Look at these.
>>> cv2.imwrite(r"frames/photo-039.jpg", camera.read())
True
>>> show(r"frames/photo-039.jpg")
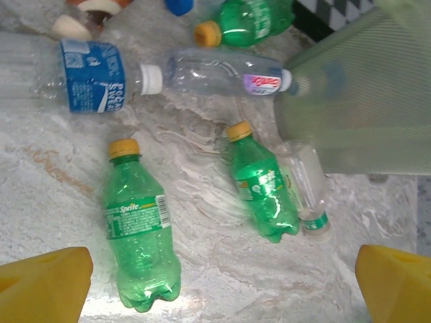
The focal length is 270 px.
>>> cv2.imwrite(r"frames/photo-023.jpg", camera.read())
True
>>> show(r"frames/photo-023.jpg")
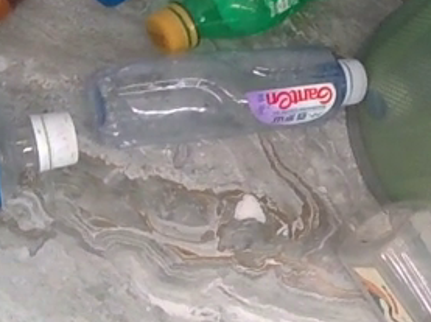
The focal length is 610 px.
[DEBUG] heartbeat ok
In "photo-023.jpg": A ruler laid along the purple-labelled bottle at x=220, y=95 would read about 183 mm.
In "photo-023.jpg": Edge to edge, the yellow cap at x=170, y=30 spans 29 mm.
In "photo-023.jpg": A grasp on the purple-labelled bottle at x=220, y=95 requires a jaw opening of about 48 mm.
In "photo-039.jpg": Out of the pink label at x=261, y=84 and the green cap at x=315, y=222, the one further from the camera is the green cap.
